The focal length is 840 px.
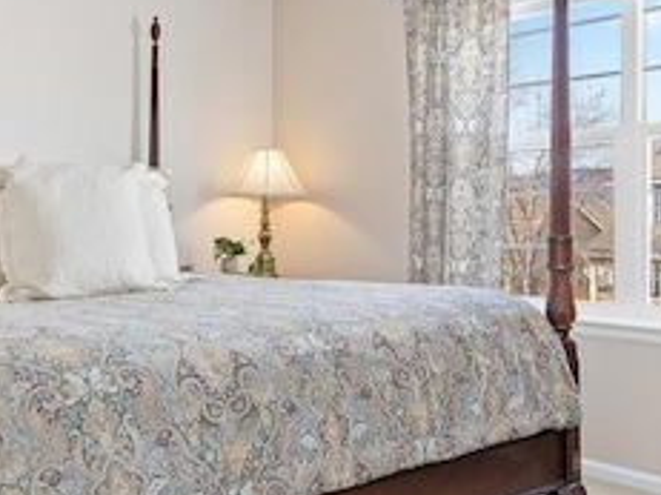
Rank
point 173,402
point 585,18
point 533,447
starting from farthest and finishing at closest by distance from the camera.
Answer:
point 585,18 > point 533,447 > point 173,402

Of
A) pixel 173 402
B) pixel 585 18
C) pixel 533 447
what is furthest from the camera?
pixel 585 18

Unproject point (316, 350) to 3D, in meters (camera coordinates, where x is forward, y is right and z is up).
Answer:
(2.12, -0.05, -0.25)

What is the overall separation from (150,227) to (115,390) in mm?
1743

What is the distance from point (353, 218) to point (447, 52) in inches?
40.6

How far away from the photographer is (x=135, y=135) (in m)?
4.40

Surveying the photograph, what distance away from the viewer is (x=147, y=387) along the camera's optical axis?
1708mm

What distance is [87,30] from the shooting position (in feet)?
13.7

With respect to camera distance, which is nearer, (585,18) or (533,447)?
(533,447)

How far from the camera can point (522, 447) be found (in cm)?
275

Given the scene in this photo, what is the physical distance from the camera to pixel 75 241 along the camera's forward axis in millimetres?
2864

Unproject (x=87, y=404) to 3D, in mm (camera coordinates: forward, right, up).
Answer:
(1592, -481, -309)

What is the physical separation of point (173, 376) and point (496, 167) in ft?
8.51

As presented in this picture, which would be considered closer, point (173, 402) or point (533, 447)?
point (173, 402)

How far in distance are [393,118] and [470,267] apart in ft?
3.04

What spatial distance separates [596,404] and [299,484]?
7.19ft

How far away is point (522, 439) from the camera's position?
2.73m

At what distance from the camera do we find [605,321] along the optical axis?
3.83 meters

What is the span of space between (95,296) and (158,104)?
181 centimetres

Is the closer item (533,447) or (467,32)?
(533,447)

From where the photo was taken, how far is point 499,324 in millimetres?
2688

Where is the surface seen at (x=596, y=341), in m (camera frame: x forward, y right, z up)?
(3.84, 1.08, -0.39)

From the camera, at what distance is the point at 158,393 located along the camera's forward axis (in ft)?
5.66
